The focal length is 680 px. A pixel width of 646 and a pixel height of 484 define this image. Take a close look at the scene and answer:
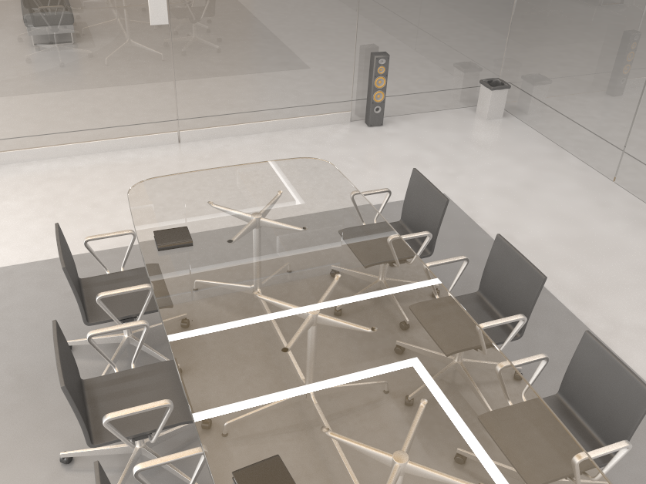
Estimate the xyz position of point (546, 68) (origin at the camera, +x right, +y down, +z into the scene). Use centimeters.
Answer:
(213, -165, 659)

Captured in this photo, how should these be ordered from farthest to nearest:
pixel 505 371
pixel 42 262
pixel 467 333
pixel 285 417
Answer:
pixel 42 262
pixel 467 333
pixel 505 371
pixel 285 417

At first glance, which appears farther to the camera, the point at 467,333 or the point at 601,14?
the point at 601,14

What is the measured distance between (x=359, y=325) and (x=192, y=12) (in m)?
3.69

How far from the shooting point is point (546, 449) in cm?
256

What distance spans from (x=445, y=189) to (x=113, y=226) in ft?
8.86

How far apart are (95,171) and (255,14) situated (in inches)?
75.3

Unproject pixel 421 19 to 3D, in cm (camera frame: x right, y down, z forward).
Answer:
(93, -211, 656)

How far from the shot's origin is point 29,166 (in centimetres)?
578

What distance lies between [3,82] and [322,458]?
14.5ft

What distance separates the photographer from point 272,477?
2.36m

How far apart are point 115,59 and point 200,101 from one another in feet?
2.68

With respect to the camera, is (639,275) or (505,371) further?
(639,275)

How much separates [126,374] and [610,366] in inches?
85.7

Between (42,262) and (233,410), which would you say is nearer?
(233,410)

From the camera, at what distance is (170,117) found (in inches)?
241

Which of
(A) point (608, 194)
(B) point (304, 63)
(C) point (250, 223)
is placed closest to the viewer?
(C) point (250, 223)

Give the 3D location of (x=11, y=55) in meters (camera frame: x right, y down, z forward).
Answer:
(-2.43, -1.46, 5.38)

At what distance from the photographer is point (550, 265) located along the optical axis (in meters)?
4.88

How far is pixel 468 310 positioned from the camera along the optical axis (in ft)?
12.2

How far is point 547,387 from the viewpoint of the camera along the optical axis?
385 cm

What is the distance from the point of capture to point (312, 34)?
622 centimetres

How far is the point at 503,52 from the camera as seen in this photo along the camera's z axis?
7112 mm
